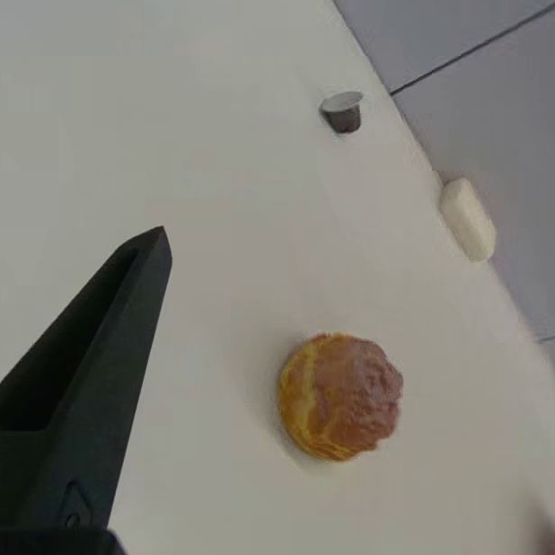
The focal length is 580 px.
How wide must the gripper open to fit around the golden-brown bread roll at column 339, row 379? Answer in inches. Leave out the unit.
2.7
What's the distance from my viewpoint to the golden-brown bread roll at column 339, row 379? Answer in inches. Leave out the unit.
12.8
